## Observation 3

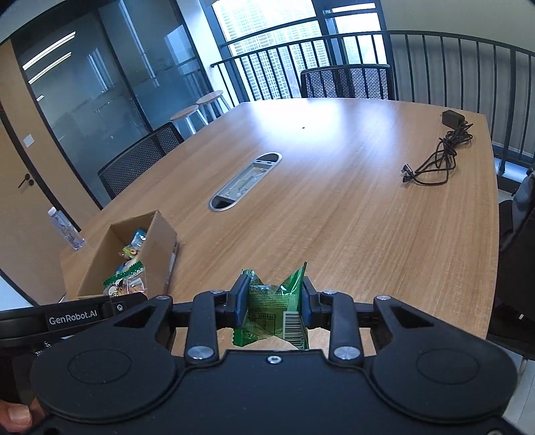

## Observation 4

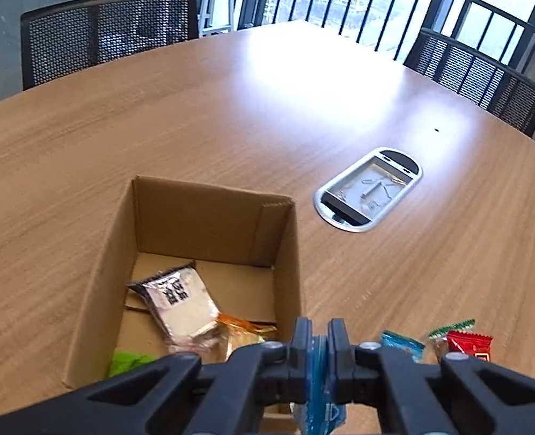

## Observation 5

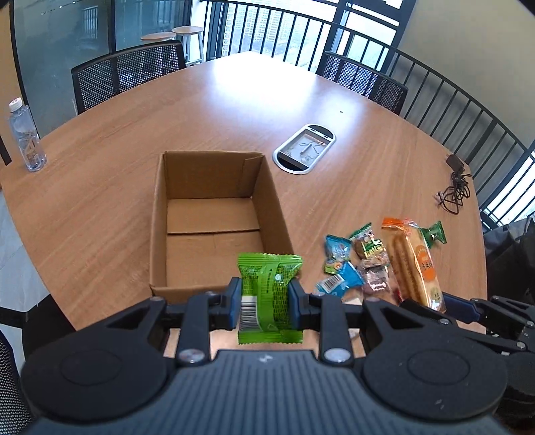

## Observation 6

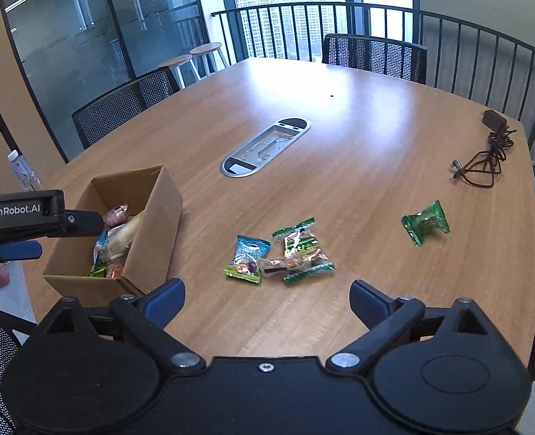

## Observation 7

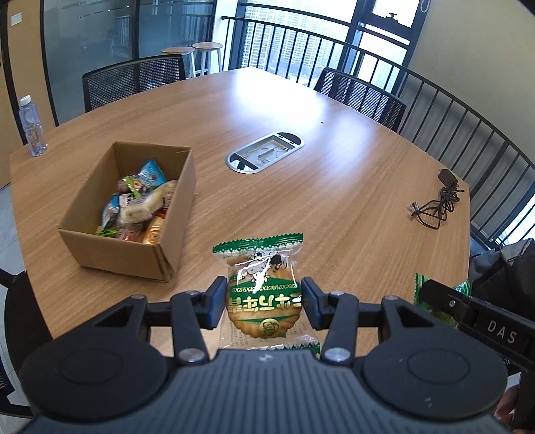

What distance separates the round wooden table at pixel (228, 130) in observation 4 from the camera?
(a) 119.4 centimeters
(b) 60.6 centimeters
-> b
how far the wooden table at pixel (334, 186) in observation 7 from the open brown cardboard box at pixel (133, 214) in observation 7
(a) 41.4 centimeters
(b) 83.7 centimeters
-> a
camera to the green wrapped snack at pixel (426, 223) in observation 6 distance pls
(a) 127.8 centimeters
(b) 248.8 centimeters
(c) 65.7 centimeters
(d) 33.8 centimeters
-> d
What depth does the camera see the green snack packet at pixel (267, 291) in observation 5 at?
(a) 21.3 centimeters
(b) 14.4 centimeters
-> b
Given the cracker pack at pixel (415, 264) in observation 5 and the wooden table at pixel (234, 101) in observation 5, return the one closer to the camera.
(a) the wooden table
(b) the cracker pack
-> b
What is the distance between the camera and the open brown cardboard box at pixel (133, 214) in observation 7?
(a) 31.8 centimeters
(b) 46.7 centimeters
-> a
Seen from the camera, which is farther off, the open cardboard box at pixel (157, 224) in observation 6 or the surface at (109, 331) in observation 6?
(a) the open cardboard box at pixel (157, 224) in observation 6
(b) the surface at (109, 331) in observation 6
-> a
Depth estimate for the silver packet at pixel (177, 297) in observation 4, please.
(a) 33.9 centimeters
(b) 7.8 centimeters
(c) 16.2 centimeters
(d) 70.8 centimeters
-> a
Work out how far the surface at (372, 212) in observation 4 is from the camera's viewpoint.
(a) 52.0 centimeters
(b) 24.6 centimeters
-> a
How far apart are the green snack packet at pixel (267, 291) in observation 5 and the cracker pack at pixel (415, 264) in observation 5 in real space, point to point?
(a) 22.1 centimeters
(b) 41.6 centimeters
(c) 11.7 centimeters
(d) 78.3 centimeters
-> c
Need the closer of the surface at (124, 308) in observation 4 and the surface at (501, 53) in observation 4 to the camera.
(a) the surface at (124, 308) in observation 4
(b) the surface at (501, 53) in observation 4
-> a
